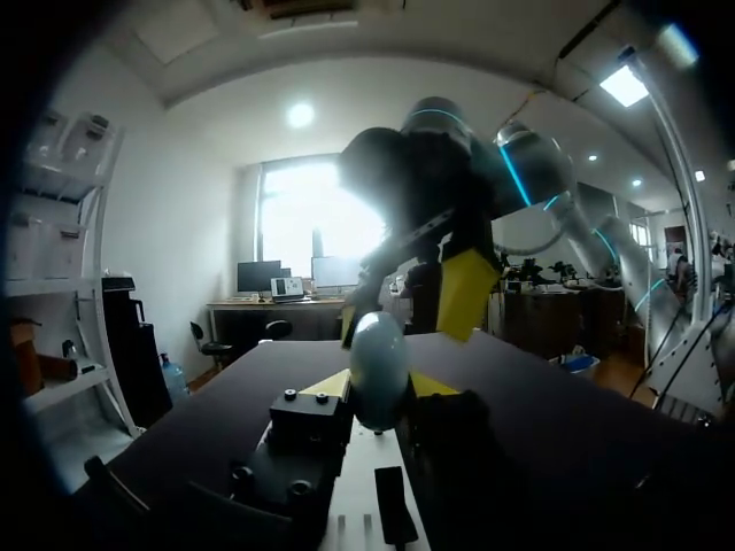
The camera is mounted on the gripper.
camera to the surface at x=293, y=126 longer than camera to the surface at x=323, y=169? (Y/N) N
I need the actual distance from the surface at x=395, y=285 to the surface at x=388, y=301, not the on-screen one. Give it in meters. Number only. 0.18
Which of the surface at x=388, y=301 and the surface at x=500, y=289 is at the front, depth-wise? surface at x=500, y=289
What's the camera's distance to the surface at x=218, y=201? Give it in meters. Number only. 2.20
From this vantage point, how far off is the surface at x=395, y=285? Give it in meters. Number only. 2.33
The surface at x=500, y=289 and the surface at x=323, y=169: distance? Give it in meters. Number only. 2.39
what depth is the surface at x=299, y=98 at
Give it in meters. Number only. 1.65
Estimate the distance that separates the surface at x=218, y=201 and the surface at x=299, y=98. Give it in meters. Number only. 1.44
